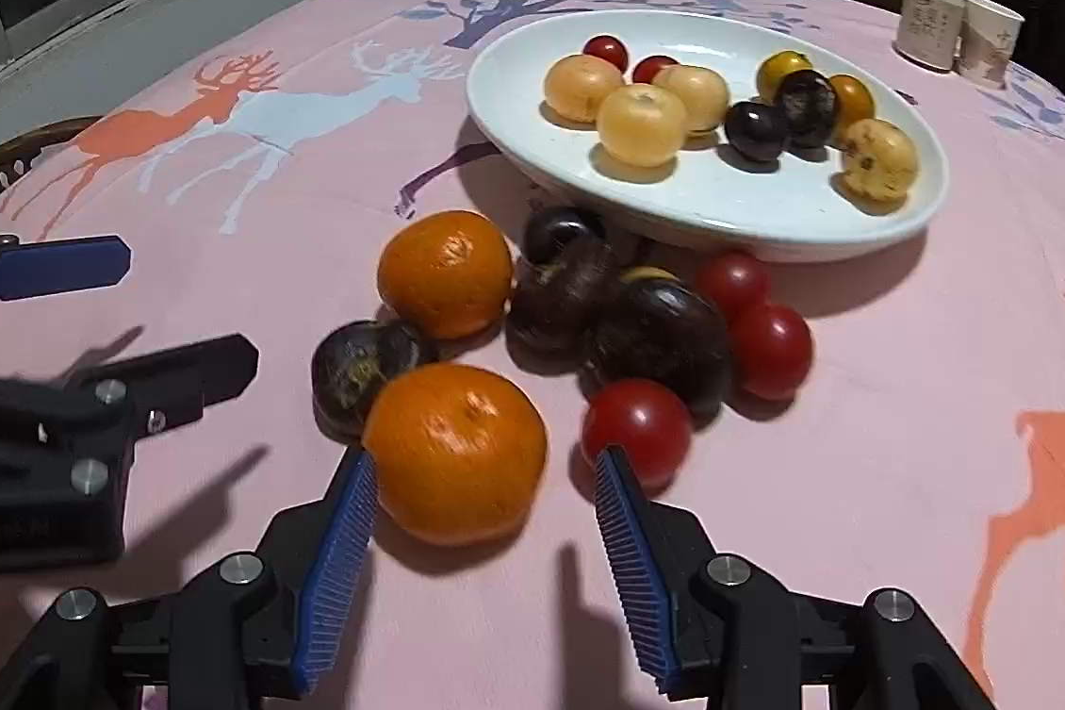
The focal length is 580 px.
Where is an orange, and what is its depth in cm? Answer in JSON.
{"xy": [455, 442], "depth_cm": 12.9}
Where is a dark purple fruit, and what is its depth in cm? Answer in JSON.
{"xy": [754, 127], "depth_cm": 24.7}
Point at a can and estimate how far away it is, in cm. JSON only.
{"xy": [932, 12], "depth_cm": 36.3}
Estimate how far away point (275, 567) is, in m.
0.08
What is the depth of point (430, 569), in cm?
14.4
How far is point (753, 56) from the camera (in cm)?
33.5
